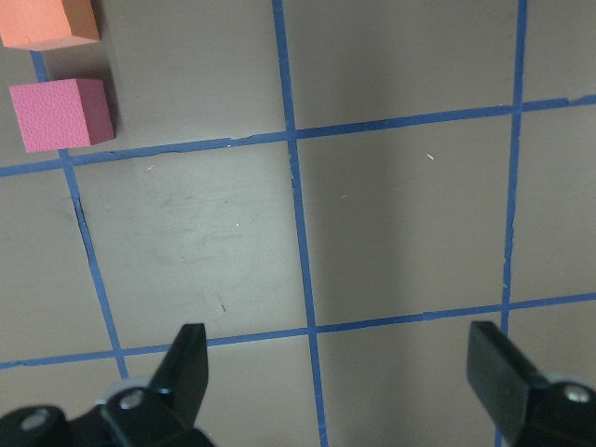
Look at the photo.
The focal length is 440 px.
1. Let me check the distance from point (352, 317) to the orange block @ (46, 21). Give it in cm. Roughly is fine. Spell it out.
Forty-three centimetres
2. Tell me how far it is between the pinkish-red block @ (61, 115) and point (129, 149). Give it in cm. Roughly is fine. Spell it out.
Eight centimetres
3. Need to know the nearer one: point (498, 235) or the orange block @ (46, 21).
The orange block @ (46, 21)
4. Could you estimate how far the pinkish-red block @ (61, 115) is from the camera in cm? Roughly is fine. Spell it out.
Thirty-nine centimetres
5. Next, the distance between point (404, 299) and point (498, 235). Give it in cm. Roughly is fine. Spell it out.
Thirteen centimetres
